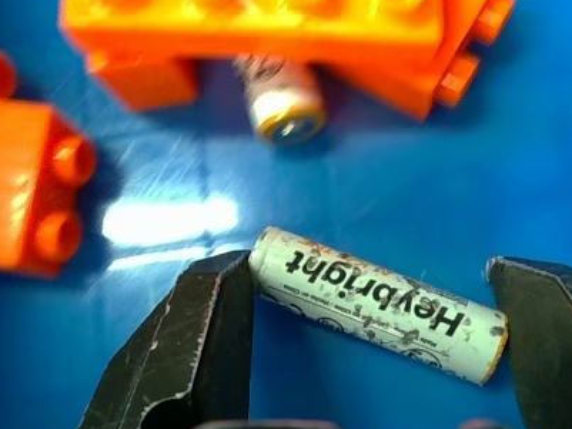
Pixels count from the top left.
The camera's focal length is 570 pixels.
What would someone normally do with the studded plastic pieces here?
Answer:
Snap them together to build things
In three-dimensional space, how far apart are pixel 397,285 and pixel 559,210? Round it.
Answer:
4 cm
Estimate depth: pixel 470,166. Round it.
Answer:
12 cm
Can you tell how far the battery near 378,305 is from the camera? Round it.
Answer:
10 cm
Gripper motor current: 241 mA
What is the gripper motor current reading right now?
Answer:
The gripper motor current is 241 mA.
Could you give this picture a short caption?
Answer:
Worn battery between dark gripper jaws
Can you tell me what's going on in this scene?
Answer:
A scuffed white battery marked Heybright lies on a shiny blue surface between two dark gripper jaws. Orange studded toy bricks sit along the top and left, and another battery pokes out from beneath the bricks at the top.
